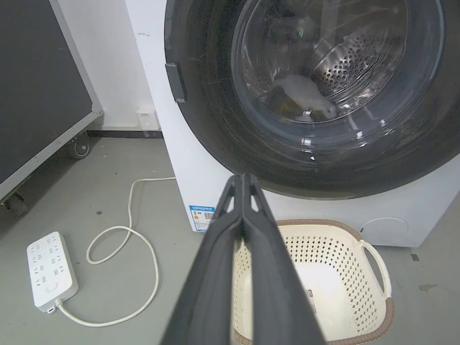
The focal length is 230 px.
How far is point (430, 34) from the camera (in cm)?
30.5
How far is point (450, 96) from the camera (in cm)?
32.1
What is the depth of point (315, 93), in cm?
41.7
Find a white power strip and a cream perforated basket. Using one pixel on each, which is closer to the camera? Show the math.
White power strip: pixel (52, 272), depth ≈ 60.6 cm
Cream perforated basket: pixel (350, 302), depth ≈ 50.8 cm
Depths: 50.8 < 60.6
Answer: cream perforated basket
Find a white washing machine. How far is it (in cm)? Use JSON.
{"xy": [339, 97], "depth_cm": 41.2}
